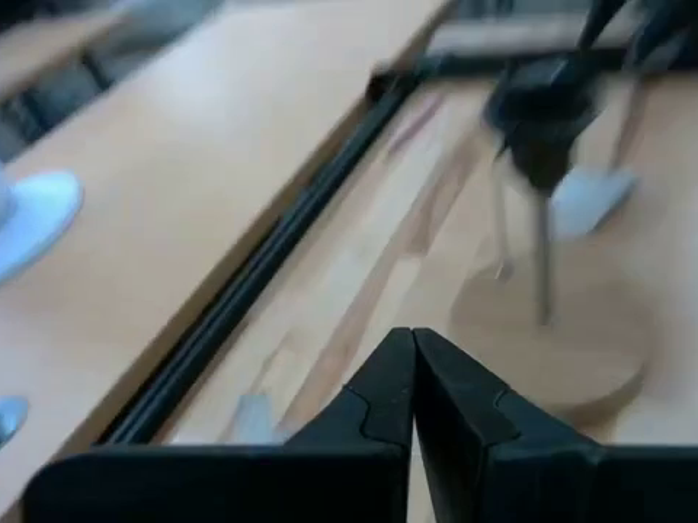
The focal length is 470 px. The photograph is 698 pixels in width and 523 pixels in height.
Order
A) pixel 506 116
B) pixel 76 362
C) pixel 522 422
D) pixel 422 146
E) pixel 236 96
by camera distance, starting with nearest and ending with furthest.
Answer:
pixel 522 422 < pixel 506 116 < pixel 76 362 < pixel 422 146 < pixel 236 96

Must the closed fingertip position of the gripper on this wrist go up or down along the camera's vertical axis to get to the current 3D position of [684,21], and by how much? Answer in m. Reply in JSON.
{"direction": "up", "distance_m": 0.188}

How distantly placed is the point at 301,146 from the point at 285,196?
0.321 feet

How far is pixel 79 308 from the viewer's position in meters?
0.559

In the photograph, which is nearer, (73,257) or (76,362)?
(76,362)

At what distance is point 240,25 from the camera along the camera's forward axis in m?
1.179

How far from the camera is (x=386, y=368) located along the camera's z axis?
81 mm

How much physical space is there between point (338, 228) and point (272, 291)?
10.0 centimetres

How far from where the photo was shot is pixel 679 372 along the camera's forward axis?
30.4cm

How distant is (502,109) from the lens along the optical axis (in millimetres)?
223

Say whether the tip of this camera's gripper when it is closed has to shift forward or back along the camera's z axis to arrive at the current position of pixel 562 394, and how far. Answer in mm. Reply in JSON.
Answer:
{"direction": "forward", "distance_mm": 181}

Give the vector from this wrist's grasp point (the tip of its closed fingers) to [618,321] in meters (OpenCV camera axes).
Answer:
(0.168, 0.021, 0.201)

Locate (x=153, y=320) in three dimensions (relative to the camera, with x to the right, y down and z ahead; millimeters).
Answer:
(-205, 62, 503)

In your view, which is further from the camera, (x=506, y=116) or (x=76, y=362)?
(x=76, y=362)

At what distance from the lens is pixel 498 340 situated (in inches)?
12.98

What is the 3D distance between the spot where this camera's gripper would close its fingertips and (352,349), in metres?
0.300

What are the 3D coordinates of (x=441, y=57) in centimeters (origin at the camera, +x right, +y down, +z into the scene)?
(13.8, -30.4, 69.6)

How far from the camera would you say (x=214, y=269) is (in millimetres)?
528

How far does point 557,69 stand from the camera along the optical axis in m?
0.212

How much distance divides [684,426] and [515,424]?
0.985ft

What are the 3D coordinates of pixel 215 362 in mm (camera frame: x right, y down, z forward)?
(-124, 94, 443)

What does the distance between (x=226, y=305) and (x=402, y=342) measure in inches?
16.41

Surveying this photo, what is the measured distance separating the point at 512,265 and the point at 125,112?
91.3 cm

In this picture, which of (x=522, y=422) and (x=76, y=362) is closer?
(x=522, y=422)

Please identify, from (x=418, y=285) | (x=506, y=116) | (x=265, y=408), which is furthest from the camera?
(x=418, y=285)

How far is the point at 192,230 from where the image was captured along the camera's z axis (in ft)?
1.969

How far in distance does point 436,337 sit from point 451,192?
0.427 metres
